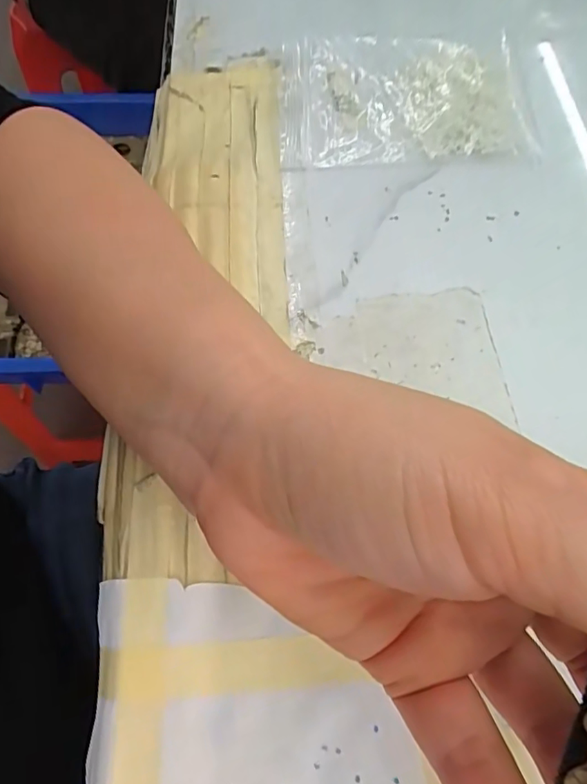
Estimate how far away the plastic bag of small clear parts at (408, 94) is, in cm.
26.3
